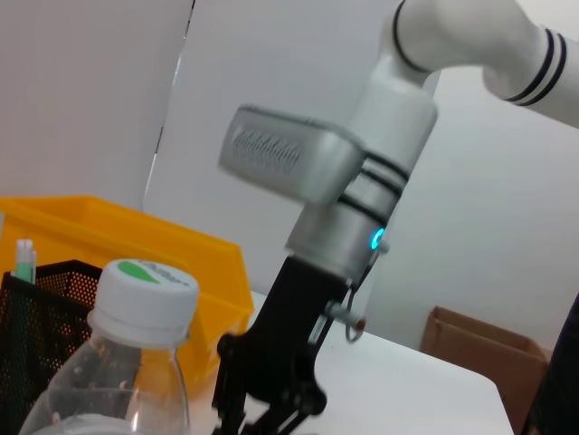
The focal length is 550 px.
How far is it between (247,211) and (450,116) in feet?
6.157

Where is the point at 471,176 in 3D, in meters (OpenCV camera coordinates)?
(0.857, -0.199, 2.524)

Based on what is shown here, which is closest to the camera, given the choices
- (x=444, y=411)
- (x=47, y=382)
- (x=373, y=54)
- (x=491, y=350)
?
(x=47, y=382)

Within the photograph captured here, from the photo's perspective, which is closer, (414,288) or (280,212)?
(280,212)

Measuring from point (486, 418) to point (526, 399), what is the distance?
1917mm

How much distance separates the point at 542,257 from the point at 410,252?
0.577 meters

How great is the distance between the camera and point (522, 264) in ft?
8.311

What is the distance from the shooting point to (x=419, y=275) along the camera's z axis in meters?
2.630

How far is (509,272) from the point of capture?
2547 millimetres

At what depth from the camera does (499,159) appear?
2491mm

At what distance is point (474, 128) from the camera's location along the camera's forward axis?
2.495 m

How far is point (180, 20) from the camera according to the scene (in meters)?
0.850

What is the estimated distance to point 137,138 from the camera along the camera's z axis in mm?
833

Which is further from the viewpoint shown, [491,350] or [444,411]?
[491,350]

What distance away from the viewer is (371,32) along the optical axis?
81.8 centimetres

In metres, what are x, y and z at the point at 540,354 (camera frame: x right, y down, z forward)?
(1.095, 0.575, 2.372)

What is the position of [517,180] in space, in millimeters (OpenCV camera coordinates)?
(1049, -175, 2489)

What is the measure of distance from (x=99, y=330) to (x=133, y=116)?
68.1 cm

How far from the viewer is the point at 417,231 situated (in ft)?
8.555

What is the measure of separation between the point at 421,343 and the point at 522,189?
82.8 centimetres

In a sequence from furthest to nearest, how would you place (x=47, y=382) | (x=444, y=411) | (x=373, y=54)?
(x=373, y=54) > (x=444, y=411) > (x=47, y=382)

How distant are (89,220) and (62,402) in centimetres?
45.1

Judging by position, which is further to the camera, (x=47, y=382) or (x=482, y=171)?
(x=482, y=171)
